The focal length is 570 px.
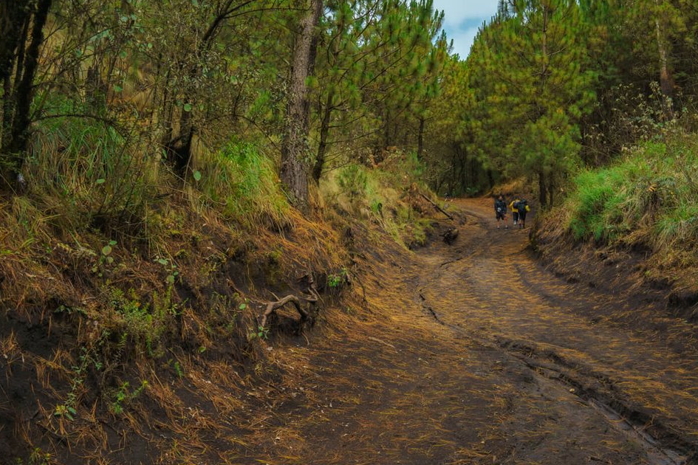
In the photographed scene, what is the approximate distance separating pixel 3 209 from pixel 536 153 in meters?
15.1

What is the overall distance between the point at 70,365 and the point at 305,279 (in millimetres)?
3060

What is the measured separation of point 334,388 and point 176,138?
2.74 meters

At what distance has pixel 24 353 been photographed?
11.6ft

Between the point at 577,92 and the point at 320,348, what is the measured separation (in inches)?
574

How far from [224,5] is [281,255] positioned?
2.49 m

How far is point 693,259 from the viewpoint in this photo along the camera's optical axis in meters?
7.22

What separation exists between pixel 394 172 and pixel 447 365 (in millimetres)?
14983

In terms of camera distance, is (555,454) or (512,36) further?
(512,36)

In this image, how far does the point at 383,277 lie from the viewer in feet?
33.6

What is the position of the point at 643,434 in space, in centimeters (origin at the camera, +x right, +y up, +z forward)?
(216, -148, 380)

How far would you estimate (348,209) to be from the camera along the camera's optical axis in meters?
13.3

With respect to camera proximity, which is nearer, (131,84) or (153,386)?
(153,386)

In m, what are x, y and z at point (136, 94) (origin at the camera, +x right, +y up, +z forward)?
(-1.93, 1.26, 5.89)

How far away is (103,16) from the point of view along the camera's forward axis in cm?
469

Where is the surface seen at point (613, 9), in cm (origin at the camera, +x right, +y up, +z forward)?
(951, 802, 1987)

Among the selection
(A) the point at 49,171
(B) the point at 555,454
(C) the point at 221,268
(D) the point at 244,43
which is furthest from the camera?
(D) the point at 244,43

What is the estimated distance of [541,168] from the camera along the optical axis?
57.1ft

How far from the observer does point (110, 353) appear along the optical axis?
12.9 feet

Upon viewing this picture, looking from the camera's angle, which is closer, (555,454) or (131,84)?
(555,454)

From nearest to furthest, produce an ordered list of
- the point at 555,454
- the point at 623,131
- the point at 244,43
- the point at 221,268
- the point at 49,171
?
the point at 555,454 → the point at 49,171 → the point at 221,268 → the point at 244,43 → the point at 623,131

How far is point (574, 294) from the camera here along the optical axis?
922 cm

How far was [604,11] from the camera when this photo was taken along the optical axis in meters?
20.6
